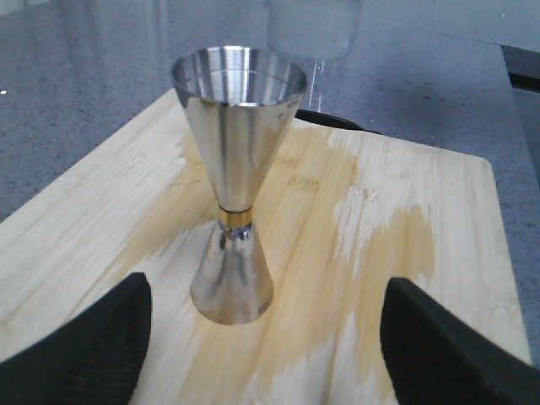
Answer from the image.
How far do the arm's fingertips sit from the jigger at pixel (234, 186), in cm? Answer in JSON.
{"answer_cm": 5.1}
